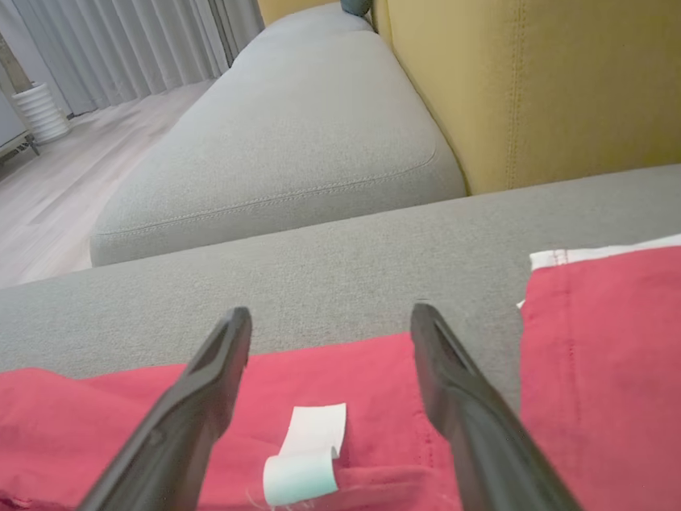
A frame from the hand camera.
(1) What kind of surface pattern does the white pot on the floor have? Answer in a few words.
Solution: Horizontal ribs
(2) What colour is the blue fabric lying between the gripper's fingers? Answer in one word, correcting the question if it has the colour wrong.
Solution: Red
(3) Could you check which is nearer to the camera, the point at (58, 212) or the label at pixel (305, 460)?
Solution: the label at pixel (305, 460)
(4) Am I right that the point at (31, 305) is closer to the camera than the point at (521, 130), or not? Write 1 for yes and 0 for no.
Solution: 1
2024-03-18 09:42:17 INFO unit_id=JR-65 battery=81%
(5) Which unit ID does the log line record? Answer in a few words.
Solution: JR-65
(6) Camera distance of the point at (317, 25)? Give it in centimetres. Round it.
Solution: roughly 167 cm
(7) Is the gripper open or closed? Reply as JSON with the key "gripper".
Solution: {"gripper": "open"}
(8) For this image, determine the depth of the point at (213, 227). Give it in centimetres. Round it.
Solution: roughly 54 cm
